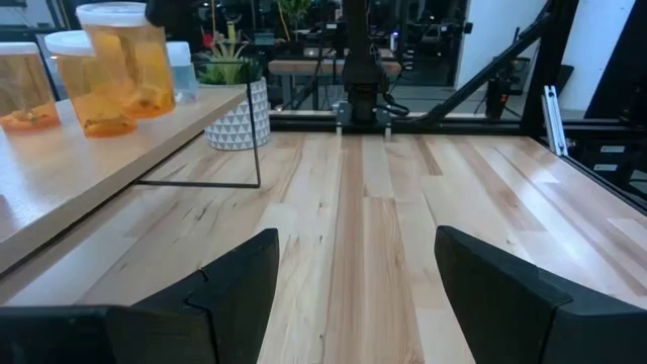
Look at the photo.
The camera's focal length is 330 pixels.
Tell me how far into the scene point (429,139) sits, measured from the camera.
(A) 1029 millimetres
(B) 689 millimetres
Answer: B
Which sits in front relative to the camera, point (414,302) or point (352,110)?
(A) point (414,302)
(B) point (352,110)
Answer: A
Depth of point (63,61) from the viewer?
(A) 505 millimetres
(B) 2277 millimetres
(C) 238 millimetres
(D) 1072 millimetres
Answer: C
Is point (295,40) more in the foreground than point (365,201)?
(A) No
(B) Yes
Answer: A
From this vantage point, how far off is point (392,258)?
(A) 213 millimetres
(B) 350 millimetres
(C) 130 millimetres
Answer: B
